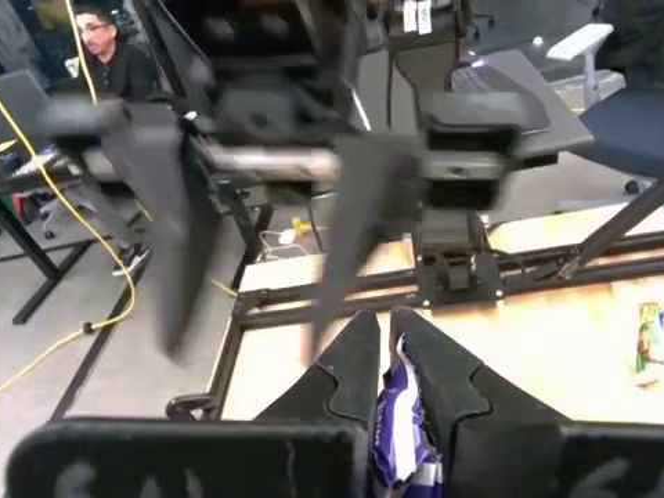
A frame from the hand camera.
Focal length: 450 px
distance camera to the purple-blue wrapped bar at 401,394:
0.08 m
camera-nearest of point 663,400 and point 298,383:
point 298,383
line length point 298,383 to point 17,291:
3.73 m
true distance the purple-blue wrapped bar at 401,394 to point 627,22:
2.22 m
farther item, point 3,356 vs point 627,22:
point 3,356
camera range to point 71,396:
2.09 m
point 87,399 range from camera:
2.04 m
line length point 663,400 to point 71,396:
2.32 m
